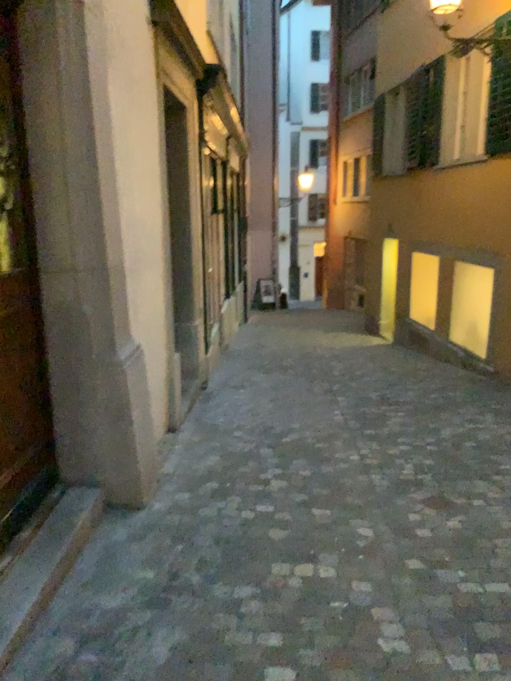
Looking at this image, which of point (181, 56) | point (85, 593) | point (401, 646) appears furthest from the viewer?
point (181, 56)

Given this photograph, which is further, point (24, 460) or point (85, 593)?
point (24, 460)

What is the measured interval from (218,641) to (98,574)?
64cm

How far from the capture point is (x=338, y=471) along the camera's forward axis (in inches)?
145

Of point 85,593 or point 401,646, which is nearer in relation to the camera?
point 401,646

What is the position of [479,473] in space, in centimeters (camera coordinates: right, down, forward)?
(145, 91, 368)

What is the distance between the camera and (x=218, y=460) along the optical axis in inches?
150

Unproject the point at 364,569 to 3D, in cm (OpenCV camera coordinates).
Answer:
(48, 104, 250)

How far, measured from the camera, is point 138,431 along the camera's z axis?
3014 millimetres

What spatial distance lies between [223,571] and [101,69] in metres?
2.34

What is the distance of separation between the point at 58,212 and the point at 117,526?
1531mm

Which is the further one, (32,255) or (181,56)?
(181,56)

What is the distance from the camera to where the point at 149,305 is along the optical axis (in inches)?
146

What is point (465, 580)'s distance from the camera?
242 centimetres

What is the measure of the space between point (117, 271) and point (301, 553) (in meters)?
1.63

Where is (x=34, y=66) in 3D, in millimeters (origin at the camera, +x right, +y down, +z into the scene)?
(-960, -1164, 2482)

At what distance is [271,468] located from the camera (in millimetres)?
3686

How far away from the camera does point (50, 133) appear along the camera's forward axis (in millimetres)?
2553

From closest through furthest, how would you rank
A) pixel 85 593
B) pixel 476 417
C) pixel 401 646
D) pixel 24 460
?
pixel 401 646 → pixel 85 593 → pixel 24 460 → pixel 476 417

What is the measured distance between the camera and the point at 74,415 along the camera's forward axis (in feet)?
9.38

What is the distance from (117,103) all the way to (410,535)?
2.83 meters

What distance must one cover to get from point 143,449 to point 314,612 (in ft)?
4.20

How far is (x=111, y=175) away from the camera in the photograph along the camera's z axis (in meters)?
2.80
